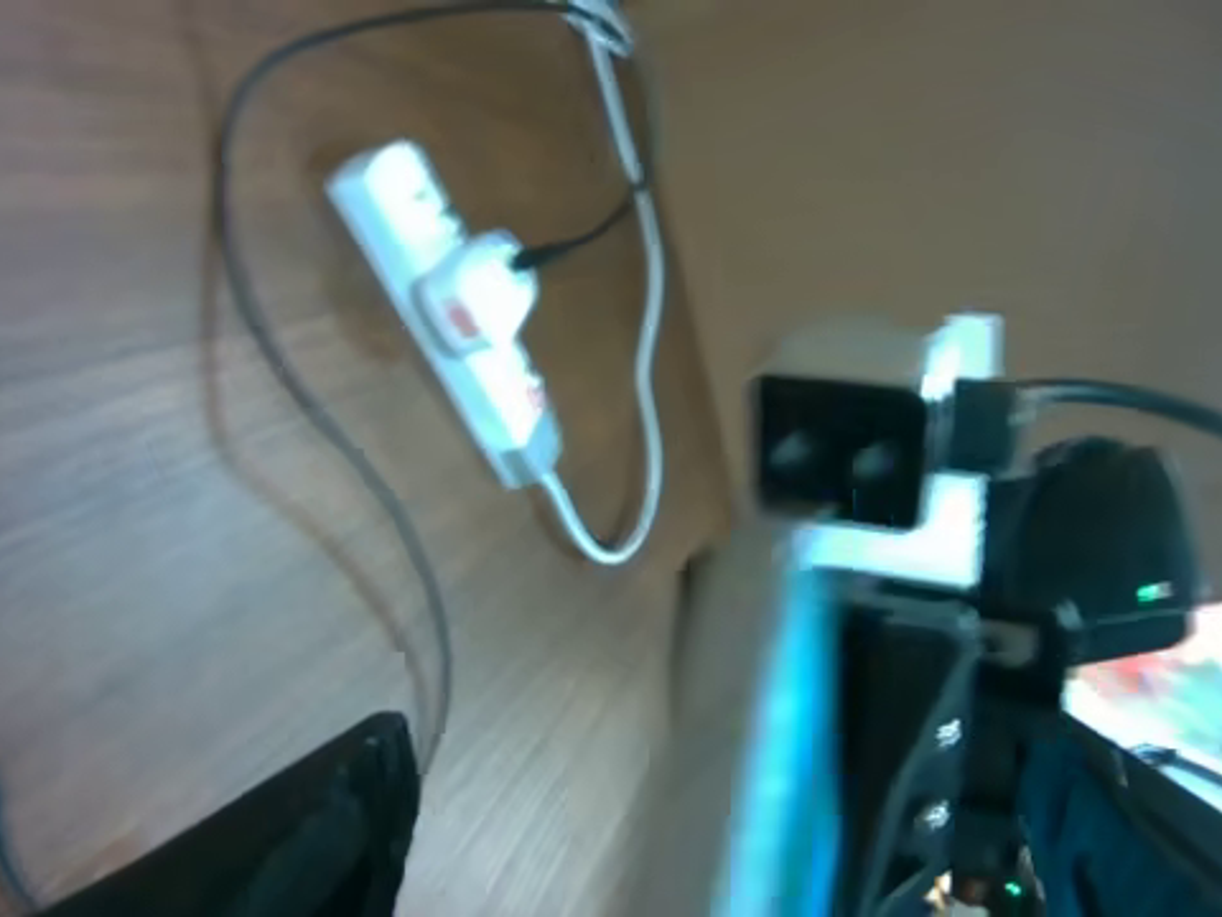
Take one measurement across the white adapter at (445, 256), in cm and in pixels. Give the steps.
Actual size ≈ 20.1 cm
Opposite edges: (380, 148), (559, 447)
Apparent size = sqrt((559 - 380)^2 + (447 - 148)^2) = 348 px
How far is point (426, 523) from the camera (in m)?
0.431
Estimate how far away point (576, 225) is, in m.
0.671
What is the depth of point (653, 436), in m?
0.759
